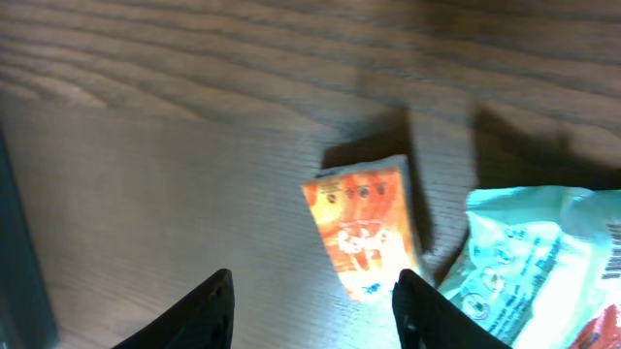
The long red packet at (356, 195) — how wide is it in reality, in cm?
My estimate is 4.5 cm.

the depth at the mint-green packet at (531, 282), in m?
It's about 0.131 m away.

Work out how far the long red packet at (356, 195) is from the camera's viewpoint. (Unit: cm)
It's roughly 14.7 cm from the lens.

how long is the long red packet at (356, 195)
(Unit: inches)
It measures roughly 2.7 in.

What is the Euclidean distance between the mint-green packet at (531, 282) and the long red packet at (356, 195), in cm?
My estimate is 8.1 cm.

